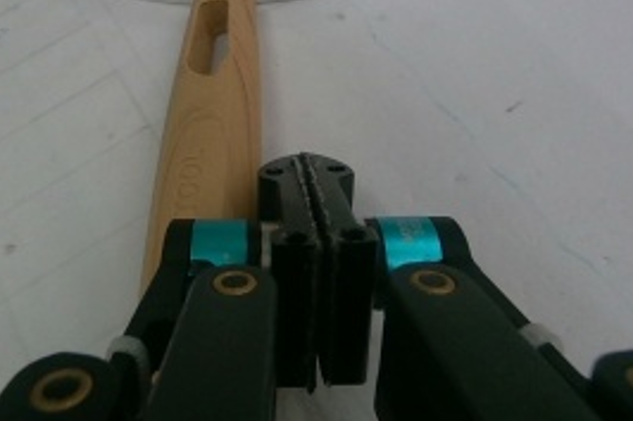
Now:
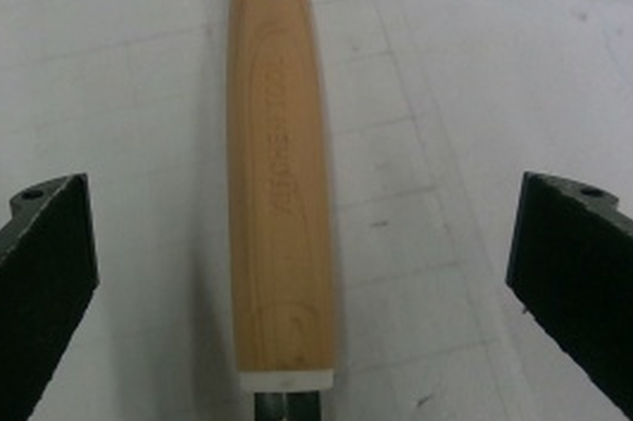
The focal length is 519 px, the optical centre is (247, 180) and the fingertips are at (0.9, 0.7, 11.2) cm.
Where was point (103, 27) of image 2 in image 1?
out of view
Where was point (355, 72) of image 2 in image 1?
[116, 160]
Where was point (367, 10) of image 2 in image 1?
[115, 91]
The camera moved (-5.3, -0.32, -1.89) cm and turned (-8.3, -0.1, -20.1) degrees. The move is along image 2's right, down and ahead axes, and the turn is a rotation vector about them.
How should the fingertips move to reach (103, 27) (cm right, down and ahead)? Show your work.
Match in image 1: out of view, so can't triangulate
Depth by eye ≈ 14.5 cm
Right of the camera = (x − centre x) × depth ÷ focal length = (103 − 247) × 14.5 ÷ 519 = -4.0 cm
Down from the camera = (y − centre y) × depth ÷ focal length = (27 − 180) × 14.5 ÷ 519 = -4.3 cm
Offset = (right, down, depth) − fingertips = (-4.0, -4.3, 14.5) − (0.9, 0.7, 11.2) = (-4.9, -5.0, 3.3) cm
Would the fingertips close on that exact spot? no
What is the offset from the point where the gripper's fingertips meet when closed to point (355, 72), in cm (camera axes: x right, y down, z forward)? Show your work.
Match in image 1: (116, 160)
Lens distortion: small
Corrected for the turn = (116, 160) rotated by (8.3, 0.1, 20.1) degrees = (142, 40)
Parallax in x = 142 − 355 = -213 px
Pixels from centre = 142 − 247 = -105 px
Depth = (focal length × move right − pixels from centre × move ahead) ÷ parallax = (519 × (-5.3) − (-105) × (-1.89)) ÷ (-213) = (-2750.7 − 198.45) ÷ (-213) = -2949.15 ÷ (-213) = 13.8 cm
Right of the camera = (x − centre x) × depth ÷ focal length = (355 − 247) × 13.8 ÷ 519 = 2.9 cm
Down from the camera = (y − centre y) × depth ÷ focal length = (72 − 180) × 13.8 ÷ 519 = -2.9 cm
Offset = (right, down, depth) − fingertips = (2.9, -2.9, 13.8) − (0.9, 0.7, 11.2) = (2.0, -3.6, 2.6) cm
Would the fingertips close on that exact spot? no
